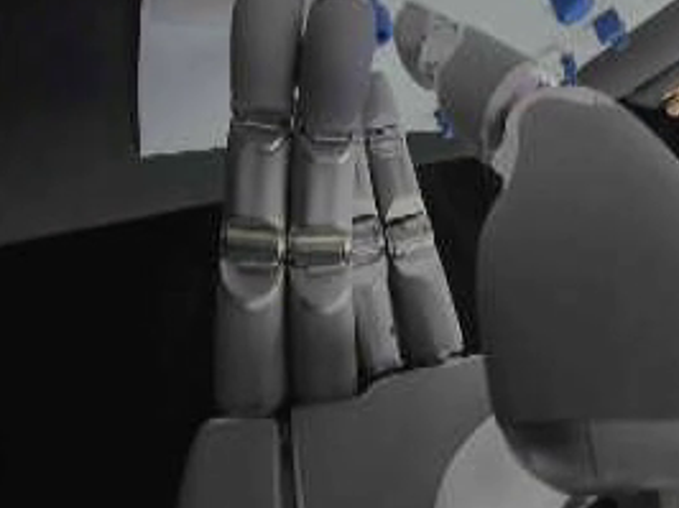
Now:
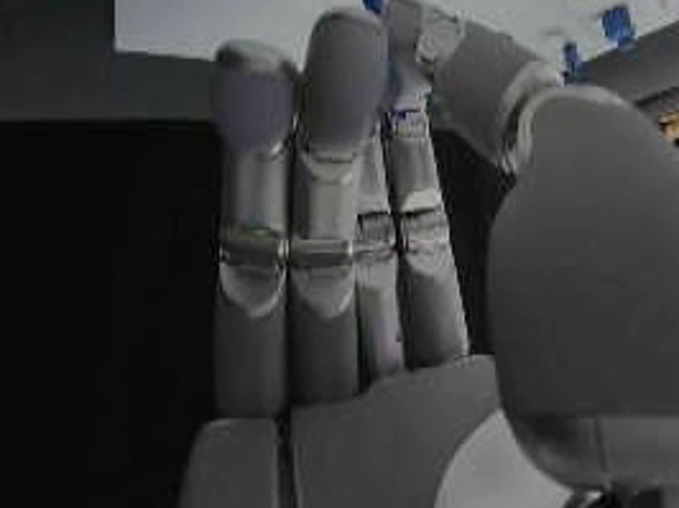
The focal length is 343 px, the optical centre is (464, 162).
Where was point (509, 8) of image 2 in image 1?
[507, 39]
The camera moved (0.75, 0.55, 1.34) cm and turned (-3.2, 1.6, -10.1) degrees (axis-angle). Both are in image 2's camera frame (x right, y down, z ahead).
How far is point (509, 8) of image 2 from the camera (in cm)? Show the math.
Match in image 1: (507, 39)
Lens distortion: too large to triangulate
Estimated depth ≈ 22.4 cm
